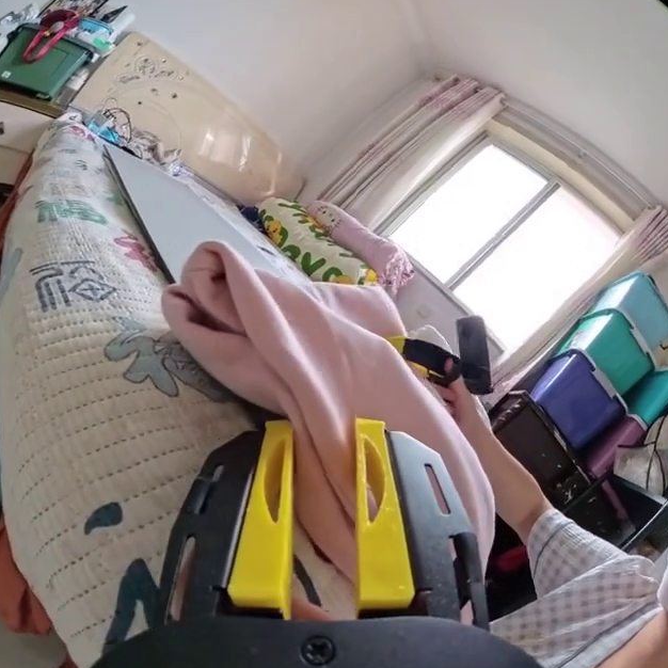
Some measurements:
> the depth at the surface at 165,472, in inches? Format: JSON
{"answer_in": 6.2}
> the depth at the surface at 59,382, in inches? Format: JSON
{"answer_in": 6.1}
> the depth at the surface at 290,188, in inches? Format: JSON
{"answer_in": 145.2}
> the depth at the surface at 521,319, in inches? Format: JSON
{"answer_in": 107.9}
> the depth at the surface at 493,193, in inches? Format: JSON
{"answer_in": 124.6}
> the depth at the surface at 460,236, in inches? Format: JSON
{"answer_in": 127.4}
